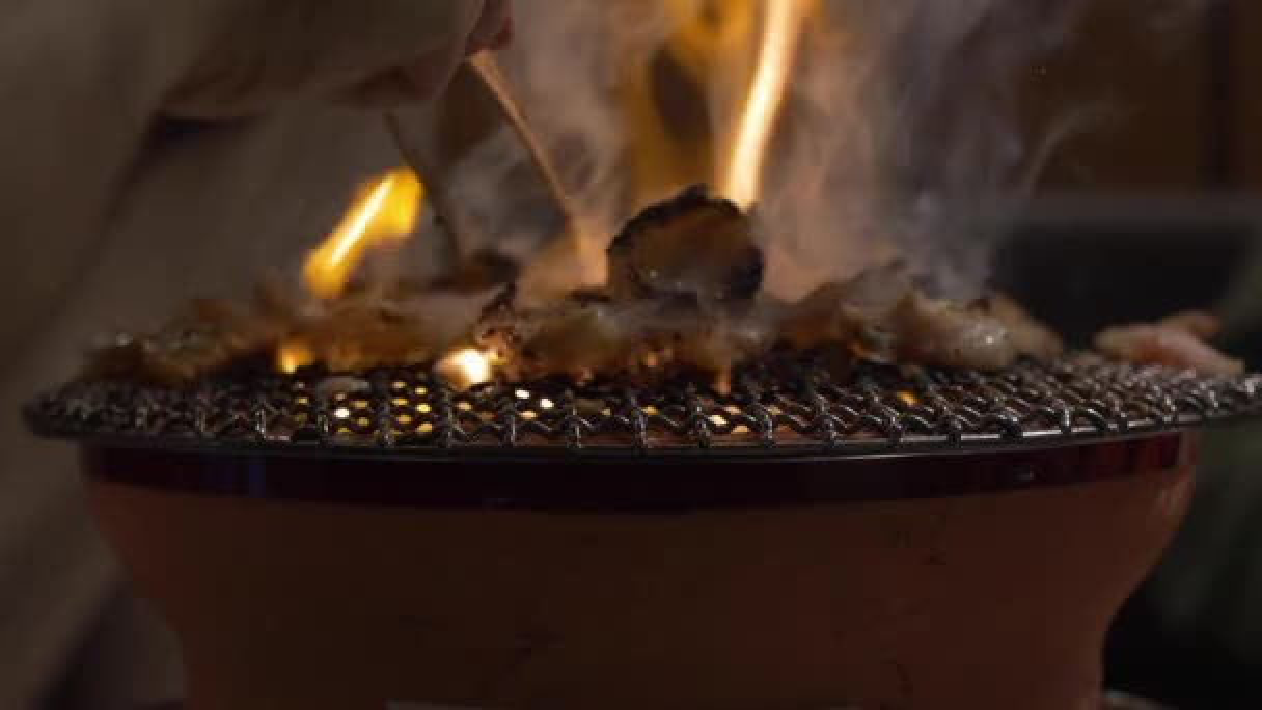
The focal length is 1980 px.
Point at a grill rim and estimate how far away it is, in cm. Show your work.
Position in the image: (638, 474)
Edges: (90, 474), (1194, 457)
Apparent size = sqrt((1194 - 90)^2 + (474 - 457)^2) = 1104 px
Actual size ≈ 24.5 cm
Distance = focal length * actual size / apparent size = 1980 * 24.5 / 1104 = 43.9 cm
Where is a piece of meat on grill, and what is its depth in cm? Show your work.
Position in the image: (187, 345)
Edges: (86, 368), (283, 324)
Apparent size = sqrt((283 - 86)^2 + (368 - 324)^2) = 202 px
Actual size ≈ 5.2 cm
Distance = focal length * actual size / apparent size = 1980 * 5.2 / 202 = 51.0 cm
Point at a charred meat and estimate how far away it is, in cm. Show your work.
Position in the image: (688, 252)
Edges: (609, 258), (760, 250)
Apparent size = sqrt((760 - 609)^2 + (258 - 250)^2) = 151 px
Actual size ≈ 3.7 cm
Distance = focal length * actual size / apparent size = 1980 * 3.7 / 151 = 48.5 cm
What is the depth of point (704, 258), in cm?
48.6
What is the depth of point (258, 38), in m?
0.498
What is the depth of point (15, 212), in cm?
53.0
